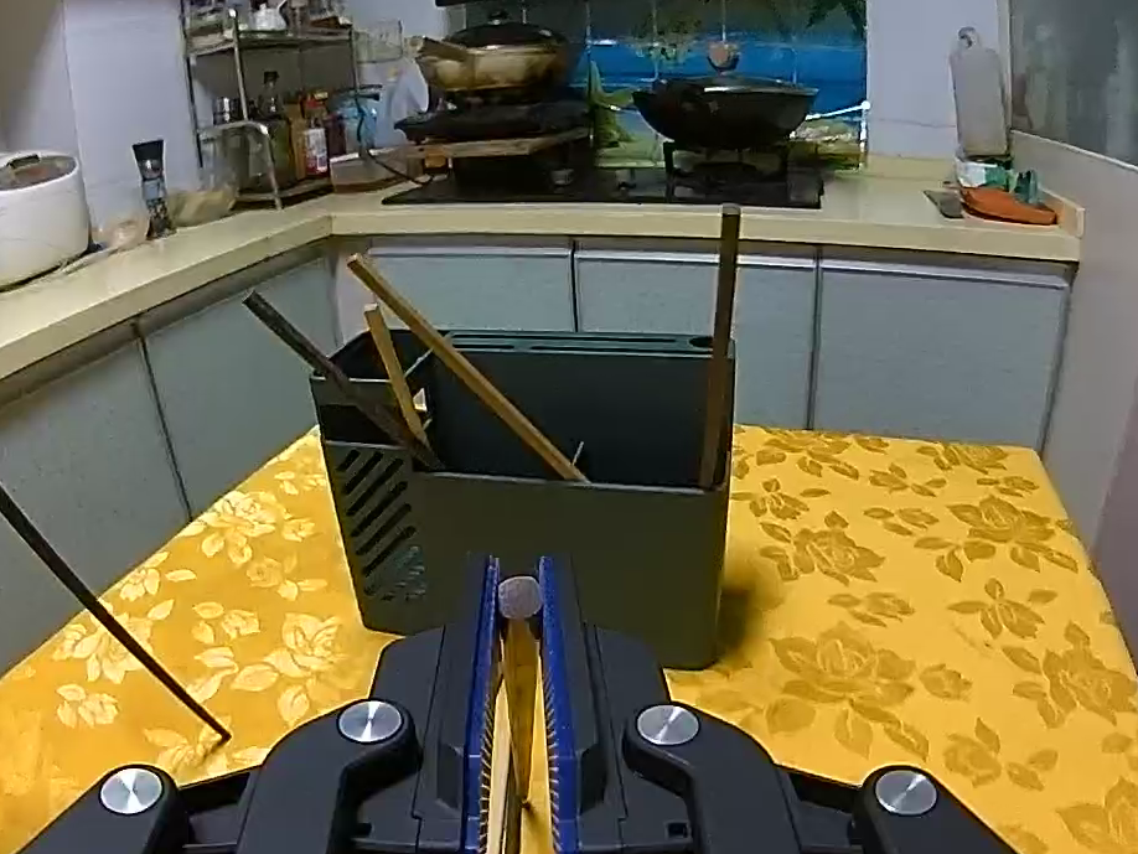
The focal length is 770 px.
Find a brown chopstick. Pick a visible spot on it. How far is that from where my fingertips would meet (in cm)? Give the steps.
Where the fingertips would meet: pixel (523, 602), depth ~ 12.9 cm
Brown chopstick: pixel (432, 336), depth ~ 32.6 cm
Ahead = object depth - fingertip depth = 32.6 - 12.9 = 19.7 cm
Right of the fingertips ~ -3.8 cm
Down from the fingertips ~ -6.0 cm
Total distance = sqrt(ahead**2 + right**2 + down**2) = sqrt(19.7**2 + (-3.8)**2 + (-6.0)**2) = 20.9 cm
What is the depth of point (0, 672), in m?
0.714
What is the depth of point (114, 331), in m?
0.878
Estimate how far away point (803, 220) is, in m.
0.982
